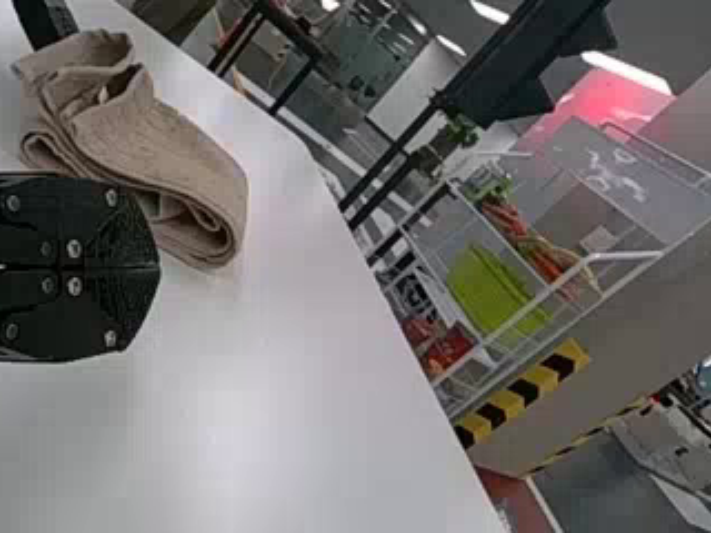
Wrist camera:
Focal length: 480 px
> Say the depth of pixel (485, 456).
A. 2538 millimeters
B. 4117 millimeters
A
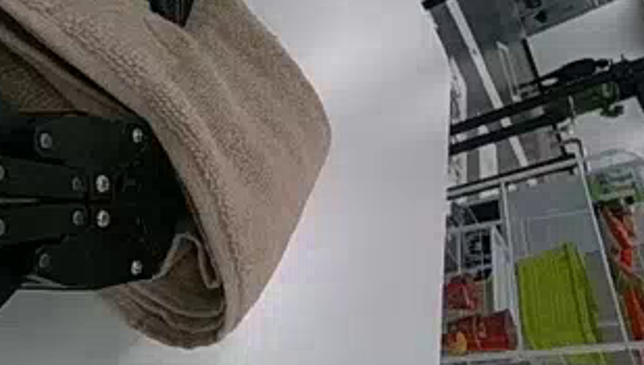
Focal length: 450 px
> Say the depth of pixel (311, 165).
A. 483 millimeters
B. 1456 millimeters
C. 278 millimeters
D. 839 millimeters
C
